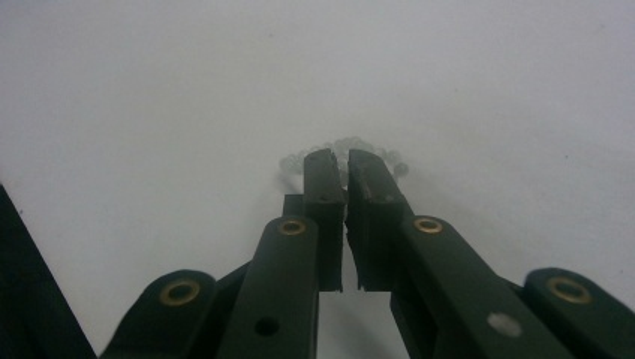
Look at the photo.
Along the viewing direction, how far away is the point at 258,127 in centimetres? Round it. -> 16 cm
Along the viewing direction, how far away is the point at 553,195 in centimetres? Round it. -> 13 cm
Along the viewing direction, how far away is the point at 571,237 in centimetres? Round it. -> 12 cm
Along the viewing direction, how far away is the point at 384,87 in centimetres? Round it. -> 16 cm
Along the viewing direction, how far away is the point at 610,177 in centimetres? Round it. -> 13 cm
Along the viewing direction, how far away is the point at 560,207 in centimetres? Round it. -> 12 cm
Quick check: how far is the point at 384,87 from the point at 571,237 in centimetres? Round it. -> 10 cm
